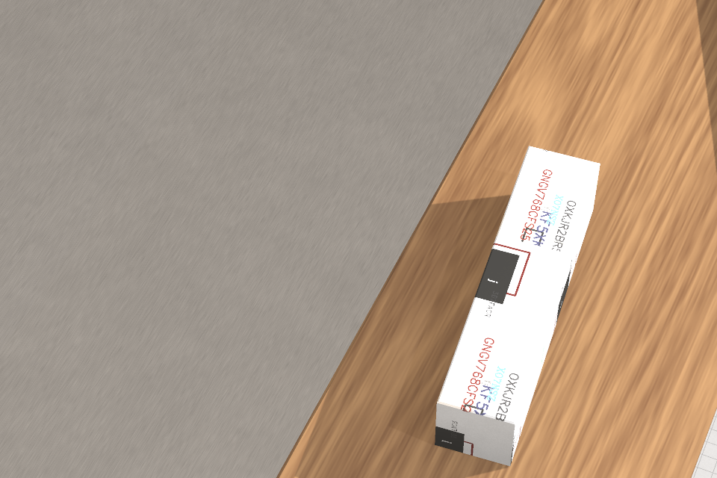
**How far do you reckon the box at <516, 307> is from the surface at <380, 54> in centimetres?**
Roughly 143.2 cm

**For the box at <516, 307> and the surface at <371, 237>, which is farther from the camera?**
The surface at <371, 237>

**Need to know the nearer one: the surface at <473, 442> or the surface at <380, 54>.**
The surface at <473, 442>

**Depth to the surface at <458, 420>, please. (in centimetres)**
Roughly 94.3 cm

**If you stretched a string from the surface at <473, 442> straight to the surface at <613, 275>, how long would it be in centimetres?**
Roughly 14.0 cm

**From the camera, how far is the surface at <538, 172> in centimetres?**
Roughly 102.1 cm

